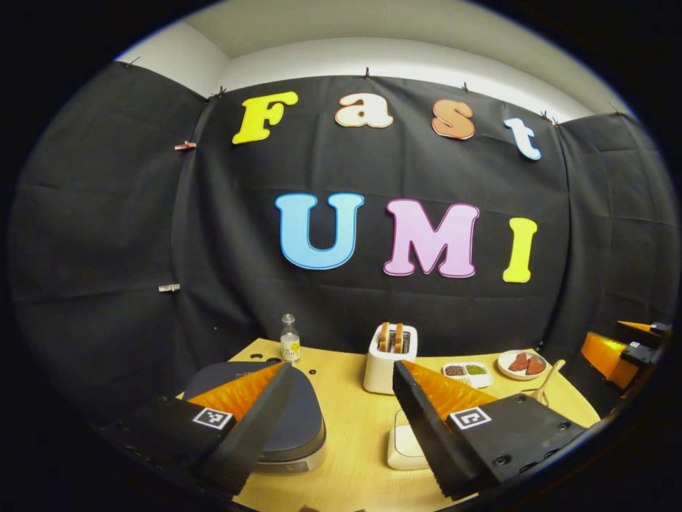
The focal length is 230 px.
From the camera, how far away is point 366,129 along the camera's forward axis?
2.602ft

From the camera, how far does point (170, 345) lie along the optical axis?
2.434 feet

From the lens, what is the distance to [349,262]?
815mm

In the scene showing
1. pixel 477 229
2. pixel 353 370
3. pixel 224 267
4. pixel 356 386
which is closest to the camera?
pixel 356 386

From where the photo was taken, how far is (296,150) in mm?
828

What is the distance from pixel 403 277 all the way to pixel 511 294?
1.527 ft

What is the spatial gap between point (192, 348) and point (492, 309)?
1323mm

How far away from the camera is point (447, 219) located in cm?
76.0

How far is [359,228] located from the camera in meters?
0.811

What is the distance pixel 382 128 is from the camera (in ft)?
2.569

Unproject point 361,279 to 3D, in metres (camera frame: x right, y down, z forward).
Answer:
(0.075, 0.097, 0.810)

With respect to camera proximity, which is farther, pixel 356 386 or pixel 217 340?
pixel 217 340

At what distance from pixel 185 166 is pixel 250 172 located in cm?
37.5

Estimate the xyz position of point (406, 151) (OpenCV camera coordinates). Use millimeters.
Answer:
(255, -466, 776)

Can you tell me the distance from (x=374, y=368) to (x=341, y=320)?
0.323 meters

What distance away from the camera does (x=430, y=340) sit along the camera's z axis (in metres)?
0.767

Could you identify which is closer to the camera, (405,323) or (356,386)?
(356,386)

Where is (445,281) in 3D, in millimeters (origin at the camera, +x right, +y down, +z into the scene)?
(385, 104, 769)

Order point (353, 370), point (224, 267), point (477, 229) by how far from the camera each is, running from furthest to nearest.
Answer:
point (224, 267), point (477, 229), point (353, 370)

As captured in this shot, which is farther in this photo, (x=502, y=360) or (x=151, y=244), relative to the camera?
(x=151, y=244)

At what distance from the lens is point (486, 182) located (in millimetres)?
700

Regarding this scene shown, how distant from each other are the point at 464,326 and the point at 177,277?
123.0 cm

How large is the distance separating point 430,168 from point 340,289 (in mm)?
628
